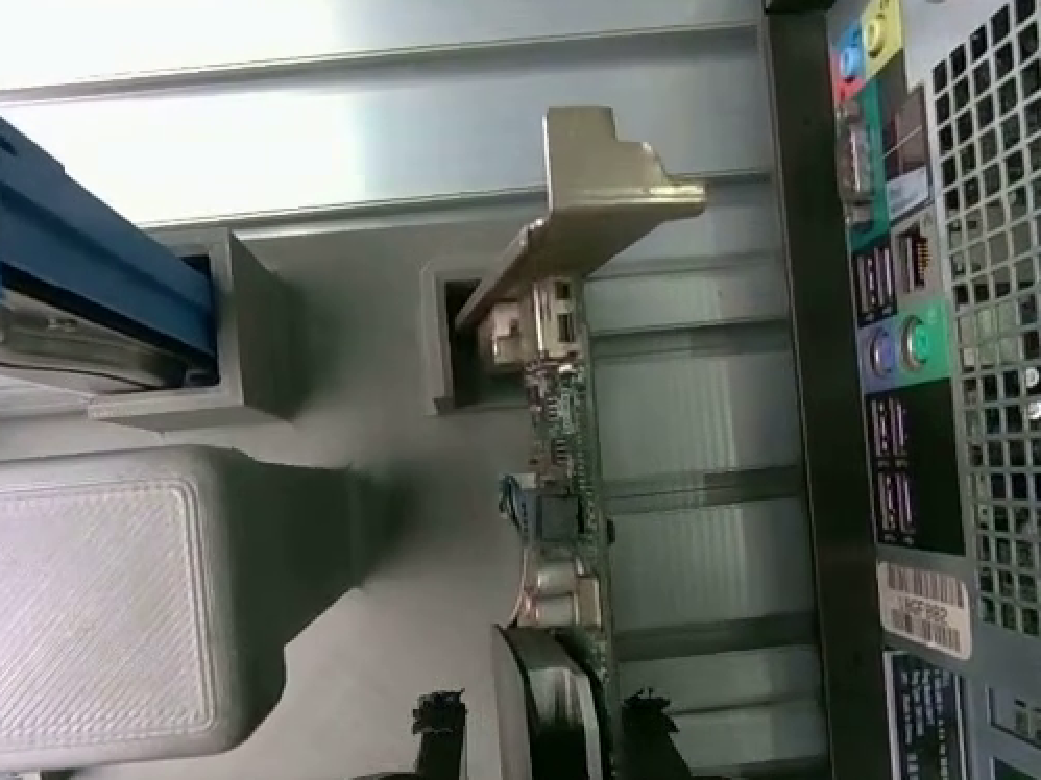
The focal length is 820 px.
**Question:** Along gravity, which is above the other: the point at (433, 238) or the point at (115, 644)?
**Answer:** point at (115, 644)

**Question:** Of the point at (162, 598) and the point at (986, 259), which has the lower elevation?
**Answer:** point at (986, 259)

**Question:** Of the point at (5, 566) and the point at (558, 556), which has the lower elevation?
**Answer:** point at (558, 556)

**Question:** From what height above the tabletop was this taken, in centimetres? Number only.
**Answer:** 21.2

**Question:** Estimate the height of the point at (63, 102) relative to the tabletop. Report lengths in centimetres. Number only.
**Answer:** 0.0

